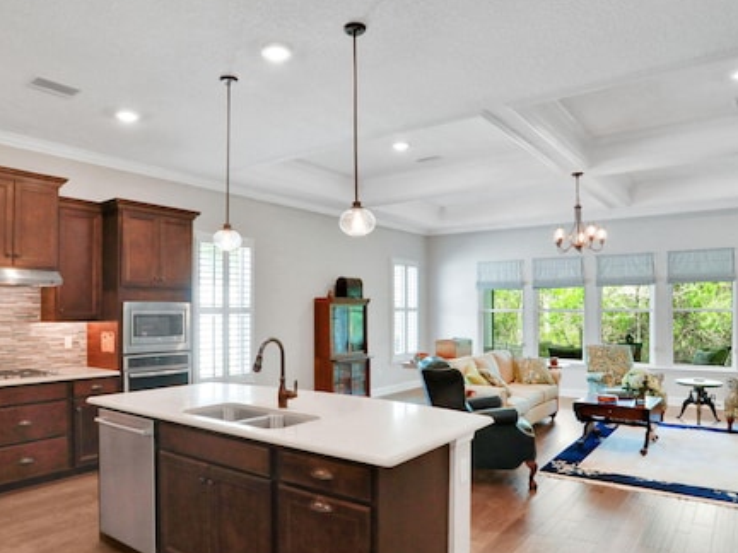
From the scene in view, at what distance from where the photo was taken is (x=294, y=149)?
519cm

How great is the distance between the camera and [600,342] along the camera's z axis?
8831mm

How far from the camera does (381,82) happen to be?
148 inches

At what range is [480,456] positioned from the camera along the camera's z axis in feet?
14.6

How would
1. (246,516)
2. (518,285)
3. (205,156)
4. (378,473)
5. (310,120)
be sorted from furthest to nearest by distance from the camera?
(518,285) > (205,156) > (310,120) > (246,516) > (378,473)

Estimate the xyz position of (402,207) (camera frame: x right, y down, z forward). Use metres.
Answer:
(0.52, -1.09, 8.99)

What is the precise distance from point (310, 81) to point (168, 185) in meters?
2.85

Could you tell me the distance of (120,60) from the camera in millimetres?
3352

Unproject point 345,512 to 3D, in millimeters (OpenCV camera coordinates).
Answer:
(-93, 940, 2156)

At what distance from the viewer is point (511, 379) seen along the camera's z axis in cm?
732

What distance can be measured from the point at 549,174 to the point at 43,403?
552 centimetres

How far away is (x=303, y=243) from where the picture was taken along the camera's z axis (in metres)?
7.54

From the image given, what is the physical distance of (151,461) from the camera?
292cm

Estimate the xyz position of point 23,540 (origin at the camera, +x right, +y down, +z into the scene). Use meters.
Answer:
(-2.15, 1.64, 3.26)

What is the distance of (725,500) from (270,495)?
3.56 metres

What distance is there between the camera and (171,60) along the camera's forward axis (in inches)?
133

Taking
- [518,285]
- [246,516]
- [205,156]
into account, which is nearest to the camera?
[246,516]

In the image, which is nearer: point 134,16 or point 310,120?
point 134,16

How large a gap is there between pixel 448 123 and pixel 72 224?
343 centimetres

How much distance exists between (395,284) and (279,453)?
23.8 feet

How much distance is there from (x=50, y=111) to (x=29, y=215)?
87 centimetres

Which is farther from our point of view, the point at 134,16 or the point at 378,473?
the point at 134,16
